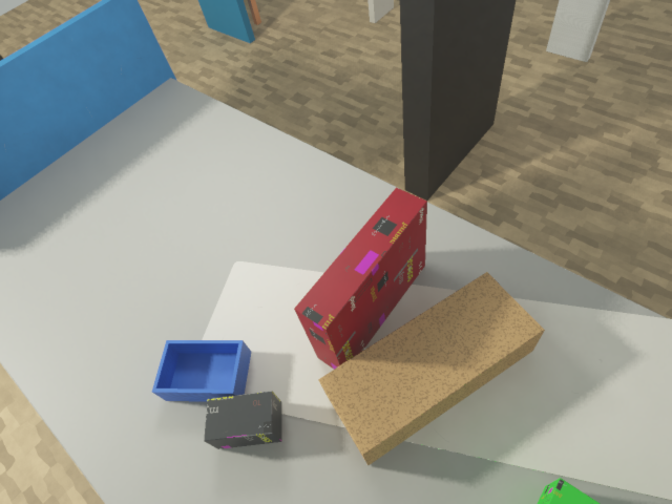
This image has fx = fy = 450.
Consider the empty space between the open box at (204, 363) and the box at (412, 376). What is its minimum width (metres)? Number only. 0.11
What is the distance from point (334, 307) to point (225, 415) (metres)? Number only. 0.20
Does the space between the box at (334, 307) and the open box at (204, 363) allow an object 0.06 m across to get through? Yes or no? Yes.
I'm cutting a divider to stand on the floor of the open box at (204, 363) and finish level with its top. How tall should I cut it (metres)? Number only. 0.04
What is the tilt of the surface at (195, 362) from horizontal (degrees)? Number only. 0
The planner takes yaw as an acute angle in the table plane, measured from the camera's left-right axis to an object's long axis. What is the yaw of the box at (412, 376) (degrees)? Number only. 31
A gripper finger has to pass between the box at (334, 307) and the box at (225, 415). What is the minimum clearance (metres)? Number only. 0.07
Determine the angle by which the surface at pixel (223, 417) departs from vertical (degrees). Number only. 90
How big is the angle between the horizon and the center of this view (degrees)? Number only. 55
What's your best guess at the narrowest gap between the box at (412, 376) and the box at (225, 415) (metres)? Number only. 0.06
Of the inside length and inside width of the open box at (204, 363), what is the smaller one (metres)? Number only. 0.06
